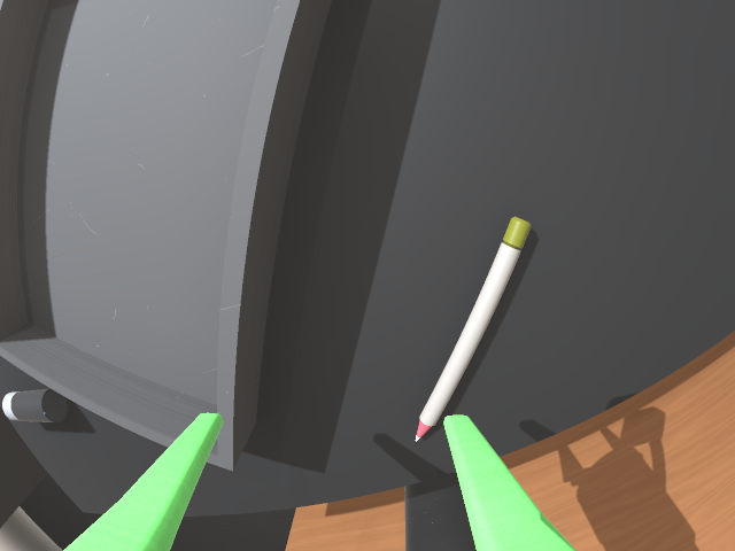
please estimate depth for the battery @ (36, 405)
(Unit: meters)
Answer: It's roughly 0.142 meters from the lens.
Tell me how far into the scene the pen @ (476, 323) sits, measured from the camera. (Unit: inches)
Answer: It's about 4.8 inches away.
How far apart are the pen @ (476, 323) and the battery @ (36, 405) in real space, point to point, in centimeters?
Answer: Roughly 24.3 centimeters.
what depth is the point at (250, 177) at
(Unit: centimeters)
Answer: About 8.8 centimeters.
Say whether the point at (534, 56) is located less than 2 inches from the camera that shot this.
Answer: nope
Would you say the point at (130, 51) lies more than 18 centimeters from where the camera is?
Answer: nope
